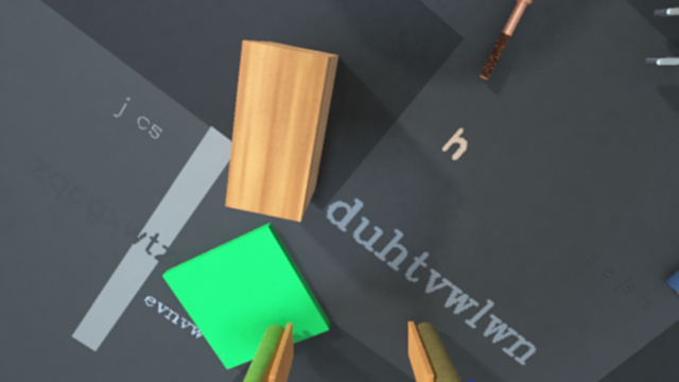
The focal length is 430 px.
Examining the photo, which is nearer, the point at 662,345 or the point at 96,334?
the point at 662,345

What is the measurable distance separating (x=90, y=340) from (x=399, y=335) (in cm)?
12.8

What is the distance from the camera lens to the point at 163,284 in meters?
0.166

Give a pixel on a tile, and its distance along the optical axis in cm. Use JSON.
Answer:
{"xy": [246, 295], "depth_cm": 16.0}

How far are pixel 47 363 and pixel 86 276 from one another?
5.1cm

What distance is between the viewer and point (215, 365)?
0.579 feet

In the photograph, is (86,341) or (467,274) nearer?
(467,274)

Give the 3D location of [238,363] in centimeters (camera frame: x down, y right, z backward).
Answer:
(6.9, -4.0, -17.0)

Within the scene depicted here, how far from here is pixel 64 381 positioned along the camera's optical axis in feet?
0.611

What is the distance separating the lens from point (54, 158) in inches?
6.03

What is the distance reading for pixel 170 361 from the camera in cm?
17.8

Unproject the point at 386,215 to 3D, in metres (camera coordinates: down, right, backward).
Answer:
(0.009, 0.017, -0.149)

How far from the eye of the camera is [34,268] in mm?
169

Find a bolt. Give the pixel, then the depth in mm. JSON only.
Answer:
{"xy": [505, 36], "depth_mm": 125}

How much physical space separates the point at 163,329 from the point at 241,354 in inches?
1.33

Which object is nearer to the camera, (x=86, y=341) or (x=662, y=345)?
(x=662, y=345)

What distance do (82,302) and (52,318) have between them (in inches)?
0.66

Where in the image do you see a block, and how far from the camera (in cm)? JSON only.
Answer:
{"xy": [279, 127], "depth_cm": 11.3}

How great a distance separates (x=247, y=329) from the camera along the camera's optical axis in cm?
16.5

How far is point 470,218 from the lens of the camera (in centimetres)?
14.7
